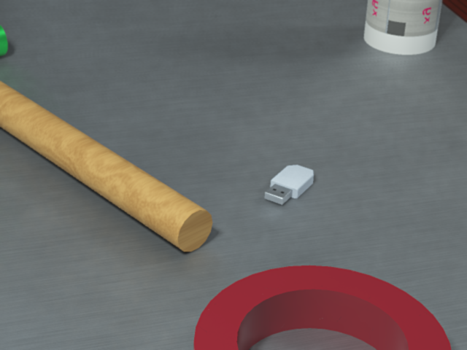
Prompt: Estimate the true distance between the point at (315, 192) and the point at (195, 66). (in inches) Reply in plain English.
Response: In the real scene, the point at (315, 192) and the point at (195, 66) are separated by 7.3 inches, point to point.

Prompt: what is distance of the USB stick at pixel (290, 184) to the camera
(in inches) Reply in plain English.
Response: From the lens, the USB stick at pixel (290, 184) is about 23.0 inches away.

Prompt: I want to know how far the point at (404, 114) is from the camera. (in inches) Reply in plain English.
Response: Measured from the camera, the point at (404, 114) is 26.8 inches away.

Prompt: How much farther from the viewer is the point at (17, 112) than the point at (18, 304)? (in inches) Reply in plain English.
Response: Along the depth axis, the point at (17, 112) lies beyond the point at (18, 304) by 4.8 inches.

